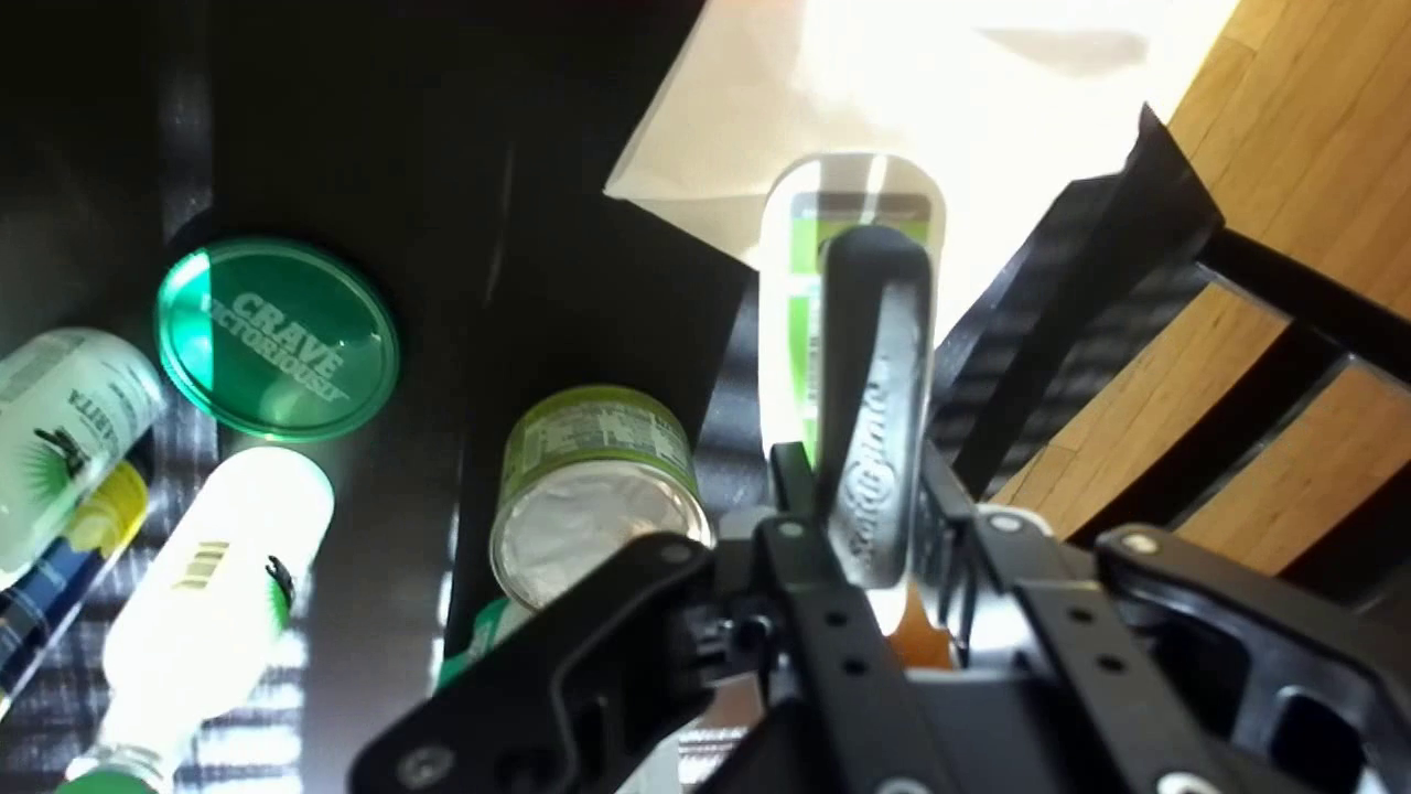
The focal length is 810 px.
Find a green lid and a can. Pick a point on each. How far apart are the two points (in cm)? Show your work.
Green lid: at (277, 334), depth ≈ 31.3 cm
Can: at (600, 475), depth ≈ 30.4 cm
Offset across the image ≈ 13.7 cm
Depth offset = 31.3 - 30.4 = 0.9 cm
Distance = √(offset across the image² + depth offset²) = √(13.7² + 0.9²) = 13.7 cm
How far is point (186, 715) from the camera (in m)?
0.253
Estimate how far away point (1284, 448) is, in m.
1.530
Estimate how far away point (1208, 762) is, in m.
0.072
